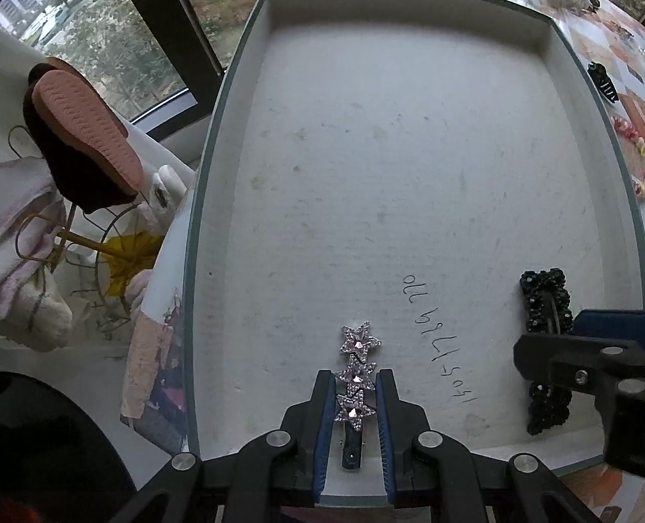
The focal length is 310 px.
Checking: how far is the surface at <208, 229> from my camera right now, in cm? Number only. 12.3
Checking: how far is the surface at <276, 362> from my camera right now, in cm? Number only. 12.8
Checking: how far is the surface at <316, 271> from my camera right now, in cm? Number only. 13.5
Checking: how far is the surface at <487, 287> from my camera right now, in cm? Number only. 12.5
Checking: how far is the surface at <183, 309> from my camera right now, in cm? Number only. 10.7
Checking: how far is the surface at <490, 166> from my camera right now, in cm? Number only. 13.9
